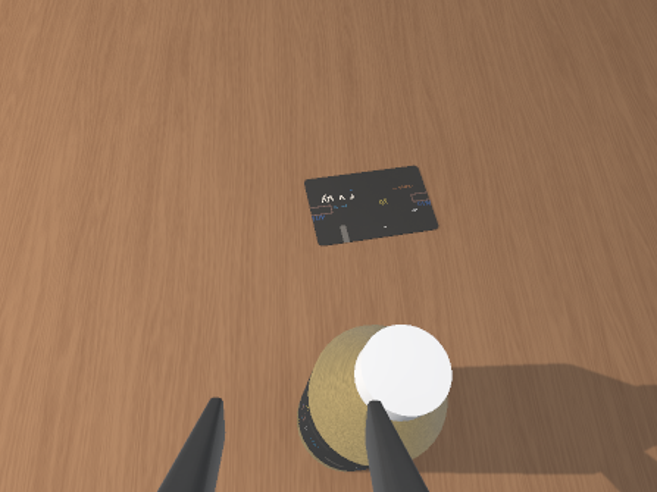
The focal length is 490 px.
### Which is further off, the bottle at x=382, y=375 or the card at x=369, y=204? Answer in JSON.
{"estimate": "card"}

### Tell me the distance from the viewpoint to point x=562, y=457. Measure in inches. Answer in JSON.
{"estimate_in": 11.6}

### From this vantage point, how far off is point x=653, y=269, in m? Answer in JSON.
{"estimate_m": 0.357}

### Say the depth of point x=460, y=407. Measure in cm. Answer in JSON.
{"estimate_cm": 29.9}

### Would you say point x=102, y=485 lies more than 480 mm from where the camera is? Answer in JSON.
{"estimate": false}

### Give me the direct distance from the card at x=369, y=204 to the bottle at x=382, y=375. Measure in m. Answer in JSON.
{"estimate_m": 0.204}

